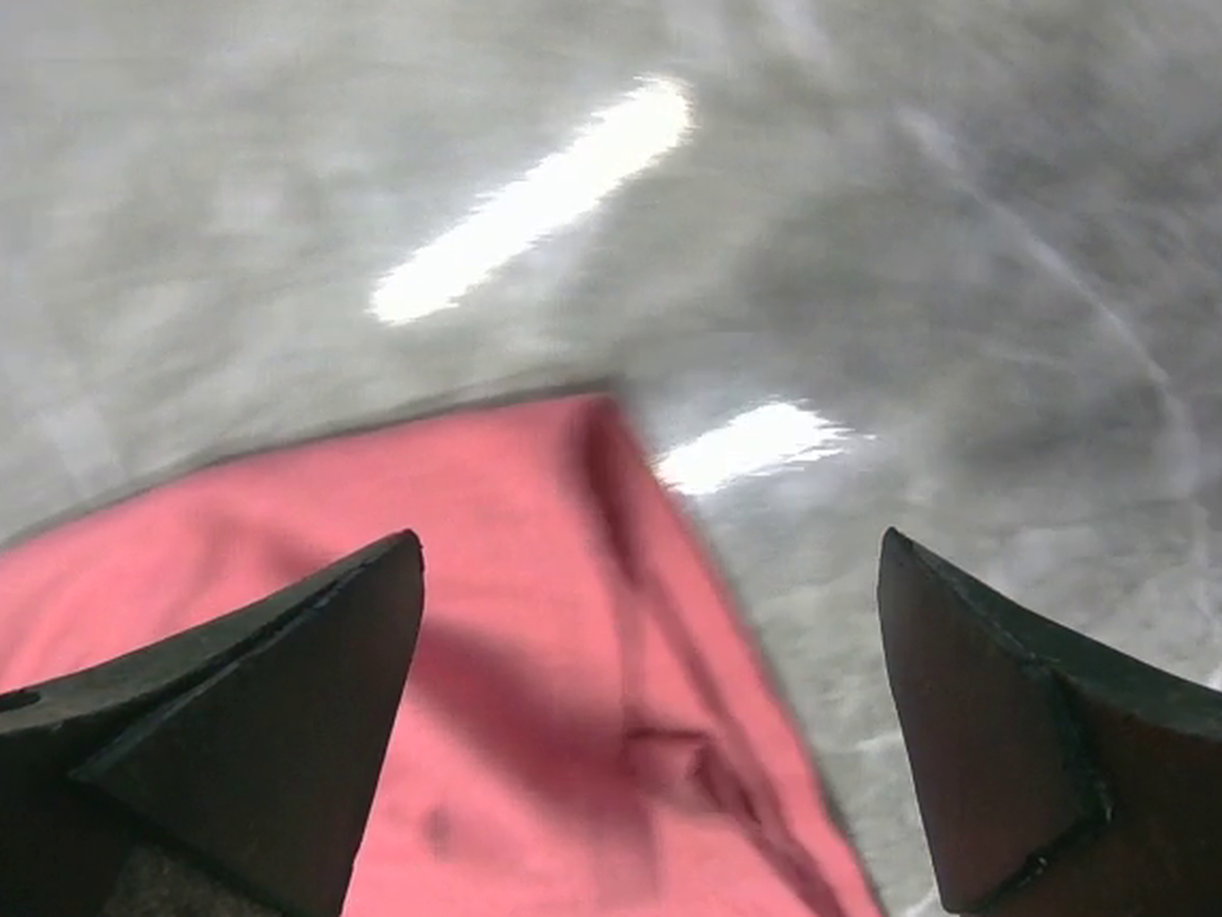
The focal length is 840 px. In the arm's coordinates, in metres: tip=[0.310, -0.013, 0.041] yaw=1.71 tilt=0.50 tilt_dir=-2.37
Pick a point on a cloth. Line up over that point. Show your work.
Cloth: at (600, 796)
Where the gripper would land: (700, 468)
Offset right in the picture ≈ -0.028 m
Offset up in the picture ≈ -0.110 m
Picture right, in the arm's axes = (cos(yaw), sin(yaw)) = (cos(1.71), sin(1.71)) = (-0.139, 0.990)
Picture up, in the arm's axes = (-sin(yaw), cos(yaw)) = (-0.990, -0.139)
Move = offset right × picture right + offset up × picture up = -0.028 × (-0.139, 0.990) + (-0.110) × (-0.990, -0.139) = (0.113, -0.012) m
New position = tip + move = (0.310, -0.013) + (0.113, -0.012) = (0.423, -0.025) m
Length of the move = √(0.113² + (-0.012)²) = 0.114 m
Already lined up (within 0.02 m)? 0.114 ≥ 0.02, so no
